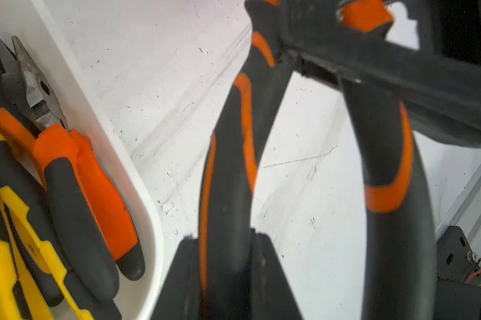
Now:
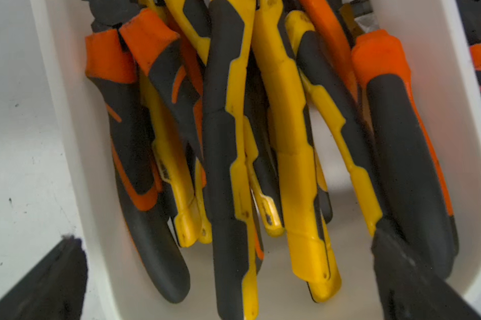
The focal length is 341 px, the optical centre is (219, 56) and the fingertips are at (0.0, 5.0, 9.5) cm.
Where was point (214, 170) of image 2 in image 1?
out of view
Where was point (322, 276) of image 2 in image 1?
out of view
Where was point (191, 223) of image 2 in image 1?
out of view
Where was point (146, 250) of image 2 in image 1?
out of view
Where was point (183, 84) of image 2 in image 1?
out of view
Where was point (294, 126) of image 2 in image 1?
out of view
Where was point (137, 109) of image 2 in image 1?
out of view
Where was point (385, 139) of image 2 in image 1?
[56, 211]
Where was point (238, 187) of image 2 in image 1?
out of view
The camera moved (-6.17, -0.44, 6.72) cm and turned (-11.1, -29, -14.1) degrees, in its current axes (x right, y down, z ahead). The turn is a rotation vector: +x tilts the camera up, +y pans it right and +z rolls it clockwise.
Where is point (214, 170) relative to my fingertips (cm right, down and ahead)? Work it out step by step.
Match in image 1: out of view, so can't triangulate
Estimated depth ≈ 12.5 cm
Right of the camera ≈ -0.2 cm
Down from the camera ≈ 3.9 cm
From the fingertips = (right, down, depth) - fingertips = (-0.2, 3.9, 12.5) - (0.0, 5.0, 9.5) = (-0.2, -1.1, 3.0) cm
If I closed now, would that point be between the fingertips? no
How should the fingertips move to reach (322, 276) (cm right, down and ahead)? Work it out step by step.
Match in image 1: out of view, so can't triangulate
Estimated depth ≈ 14.4 cm
Right of the camera ≈ 4.3 cm
Down from the camera ≈ 8.7 cm
From the fingertips = (right, down, depth) - fingertips = (4.3, 8.7, 14.4) - (0.0, 5.0, 9.5) = (4.3, 3.7, 4.9) cm
If I closed now, would that point be between the fingertips? no
